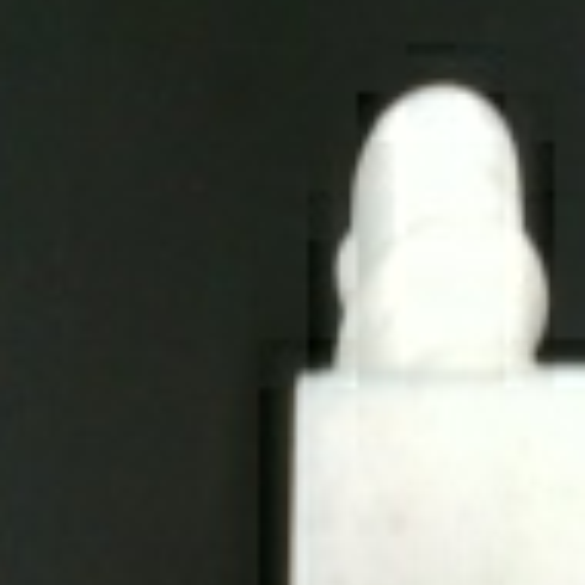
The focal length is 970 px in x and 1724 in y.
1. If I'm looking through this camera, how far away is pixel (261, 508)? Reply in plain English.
0.120 m, roughly.
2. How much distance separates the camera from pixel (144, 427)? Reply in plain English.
Its depth is about 0.125 m.
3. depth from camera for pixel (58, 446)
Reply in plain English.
Its depth is about 0.125 m.
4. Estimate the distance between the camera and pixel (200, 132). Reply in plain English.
It's about 0.140 m away.
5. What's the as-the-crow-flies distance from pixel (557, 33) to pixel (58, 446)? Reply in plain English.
Roughly 0.078 m.
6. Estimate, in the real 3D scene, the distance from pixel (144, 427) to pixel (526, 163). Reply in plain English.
Just about 0.056 m.
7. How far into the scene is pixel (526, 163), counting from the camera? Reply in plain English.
Roughly 0.135 m.
